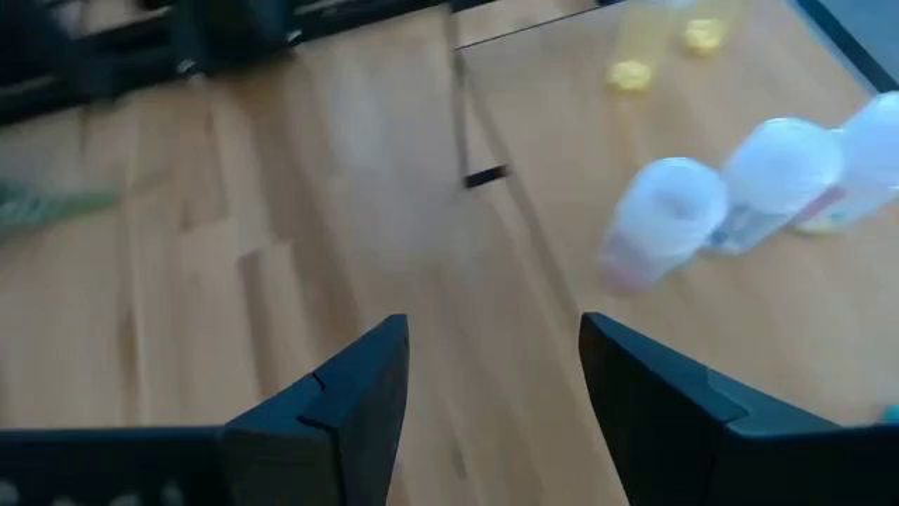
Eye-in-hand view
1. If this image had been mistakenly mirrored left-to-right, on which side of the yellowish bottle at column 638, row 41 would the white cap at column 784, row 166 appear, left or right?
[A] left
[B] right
[A] left
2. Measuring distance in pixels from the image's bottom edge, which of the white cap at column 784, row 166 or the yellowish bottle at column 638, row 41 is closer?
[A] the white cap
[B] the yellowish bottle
[A] the white cap
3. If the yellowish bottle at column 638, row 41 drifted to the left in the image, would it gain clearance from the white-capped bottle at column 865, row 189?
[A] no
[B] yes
[B] yes
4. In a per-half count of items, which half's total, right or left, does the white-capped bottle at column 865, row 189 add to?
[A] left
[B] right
[B] right
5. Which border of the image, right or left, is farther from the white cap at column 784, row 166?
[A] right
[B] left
[B] left
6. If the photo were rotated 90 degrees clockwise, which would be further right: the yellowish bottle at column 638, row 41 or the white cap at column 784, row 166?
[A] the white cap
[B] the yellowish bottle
[B] the yellowish bottle
